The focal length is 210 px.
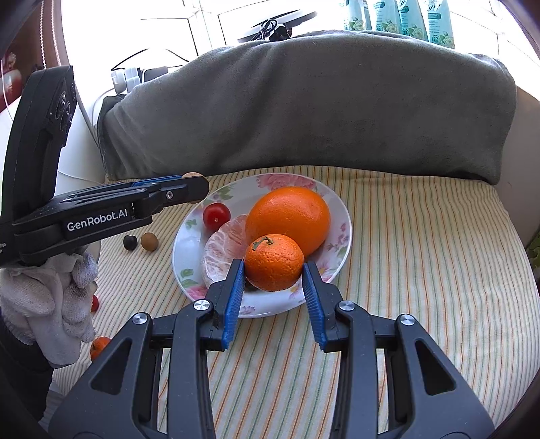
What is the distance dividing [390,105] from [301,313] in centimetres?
24.3

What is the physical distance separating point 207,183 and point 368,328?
0.474ft

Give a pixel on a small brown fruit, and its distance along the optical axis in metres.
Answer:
[149, 241], 0.239 metres

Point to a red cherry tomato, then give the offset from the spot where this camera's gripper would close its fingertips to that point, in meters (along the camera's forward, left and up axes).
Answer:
[216, 215], offset (0.082, 0.059, 0.034)

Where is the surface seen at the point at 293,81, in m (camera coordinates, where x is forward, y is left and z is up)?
(0.210, -0.026, 0.155)

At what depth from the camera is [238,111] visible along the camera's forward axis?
0.246 m

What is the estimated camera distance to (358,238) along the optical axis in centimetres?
19.8

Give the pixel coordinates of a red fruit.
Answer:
[95,302]

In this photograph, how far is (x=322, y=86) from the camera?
20.6 cm

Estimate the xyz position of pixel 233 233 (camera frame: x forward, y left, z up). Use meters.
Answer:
(0.206, 0.038, -0.020)

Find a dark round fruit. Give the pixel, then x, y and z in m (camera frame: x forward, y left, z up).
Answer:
(130, 242), at (0.253, 0.208, -0.044)

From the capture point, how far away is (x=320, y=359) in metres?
0.123

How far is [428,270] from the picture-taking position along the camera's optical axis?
15.0cm

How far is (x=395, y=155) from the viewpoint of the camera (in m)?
0.234

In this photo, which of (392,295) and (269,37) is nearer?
(392,295)

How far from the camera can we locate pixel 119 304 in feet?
0.612

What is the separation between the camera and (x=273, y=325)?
15.3 centimetres

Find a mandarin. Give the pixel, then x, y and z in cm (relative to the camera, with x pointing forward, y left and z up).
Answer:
(274, 262), at (11.0, -0.2, -2.6)

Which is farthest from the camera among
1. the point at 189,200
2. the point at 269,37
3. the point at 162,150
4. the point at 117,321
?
the point at 162,150

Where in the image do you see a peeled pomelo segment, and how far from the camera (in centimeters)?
(223, 247), 18.9 centimeters

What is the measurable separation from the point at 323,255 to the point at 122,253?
0.954 feet

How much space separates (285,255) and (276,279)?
14 mm

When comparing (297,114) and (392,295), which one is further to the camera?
(297,114)
